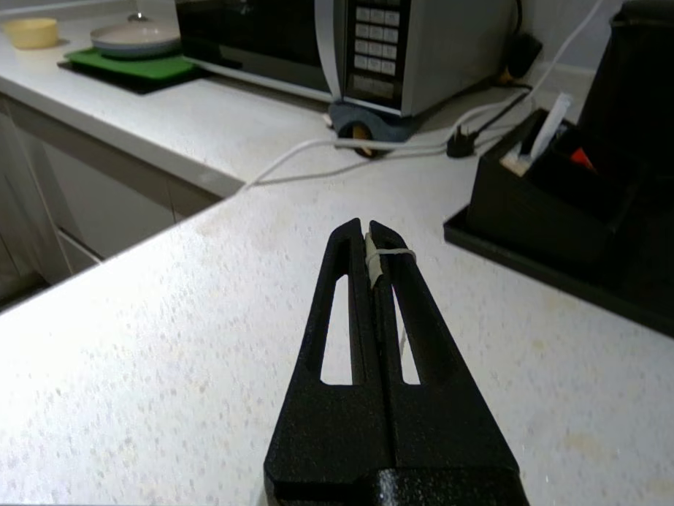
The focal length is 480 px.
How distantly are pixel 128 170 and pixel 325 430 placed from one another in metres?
0.813

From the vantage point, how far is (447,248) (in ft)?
1.510

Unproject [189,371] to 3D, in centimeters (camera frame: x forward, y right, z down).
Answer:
(33.3, -10.5, 8.4)

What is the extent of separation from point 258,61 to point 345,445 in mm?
780

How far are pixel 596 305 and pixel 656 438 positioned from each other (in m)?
0.121

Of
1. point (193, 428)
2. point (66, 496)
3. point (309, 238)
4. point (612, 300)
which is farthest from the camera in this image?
point (309, 238)

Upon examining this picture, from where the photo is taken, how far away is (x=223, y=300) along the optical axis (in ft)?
1.291

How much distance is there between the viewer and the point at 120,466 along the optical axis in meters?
0.274

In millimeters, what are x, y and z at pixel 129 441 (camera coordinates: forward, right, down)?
(288, -129, 117)

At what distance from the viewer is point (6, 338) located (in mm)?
352

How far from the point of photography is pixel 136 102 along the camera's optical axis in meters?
0.782

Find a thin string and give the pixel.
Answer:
[396, 251]

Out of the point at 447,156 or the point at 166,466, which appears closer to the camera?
the point at 166,466

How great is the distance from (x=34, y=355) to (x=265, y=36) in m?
0.574

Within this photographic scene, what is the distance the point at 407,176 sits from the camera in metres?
0.577

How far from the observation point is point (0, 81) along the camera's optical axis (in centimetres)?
91.4

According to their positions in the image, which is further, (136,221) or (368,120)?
(136,221)

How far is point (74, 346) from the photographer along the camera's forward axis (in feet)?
1.140
